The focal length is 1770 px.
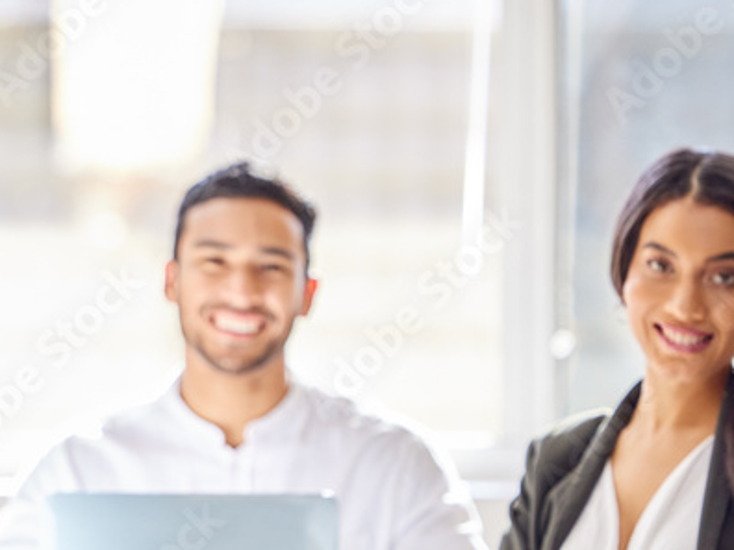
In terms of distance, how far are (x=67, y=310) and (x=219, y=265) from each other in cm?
234

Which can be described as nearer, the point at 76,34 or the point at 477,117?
the point at 477,117

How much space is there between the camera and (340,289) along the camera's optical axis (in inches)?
298

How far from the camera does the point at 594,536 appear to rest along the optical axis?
2.76 meters

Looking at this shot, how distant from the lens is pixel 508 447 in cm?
421

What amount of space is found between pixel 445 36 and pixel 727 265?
4.99 meters

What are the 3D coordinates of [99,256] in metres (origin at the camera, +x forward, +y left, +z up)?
(8.20, 1.25, 0.09)

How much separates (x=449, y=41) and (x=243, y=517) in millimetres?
5405

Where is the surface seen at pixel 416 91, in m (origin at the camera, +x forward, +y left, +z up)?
(7.75, -0.21, 0.79)

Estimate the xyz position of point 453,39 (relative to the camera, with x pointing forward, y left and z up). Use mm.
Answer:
(7712, -364, 1007)

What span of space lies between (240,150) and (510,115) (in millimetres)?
1148

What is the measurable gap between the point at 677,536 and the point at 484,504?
4.34ft

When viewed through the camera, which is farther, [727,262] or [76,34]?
[76,34]

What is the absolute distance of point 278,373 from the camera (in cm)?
331

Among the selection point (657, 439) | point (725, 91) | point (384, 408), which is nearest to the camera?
point (657, 439)

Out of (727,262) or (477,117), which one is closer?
(727,262)

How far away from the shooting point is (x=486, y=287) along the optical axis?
436 centimetres

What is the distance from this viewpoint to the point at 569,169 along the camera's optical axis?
4216 mm

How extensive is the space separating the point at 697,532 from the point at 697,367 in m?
0.27

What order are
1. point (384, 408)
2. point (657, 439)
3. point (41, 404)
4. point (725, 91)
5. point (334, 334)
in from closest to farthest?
point (657, 439), point (384, 408), point (725, 91), point (41, 404), point (334, 334)

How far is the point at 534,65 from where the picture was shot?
4.25 metres

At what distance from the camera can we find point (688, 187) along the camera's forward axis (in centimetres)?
287

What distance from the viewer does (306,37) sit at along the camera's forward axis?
7718mm
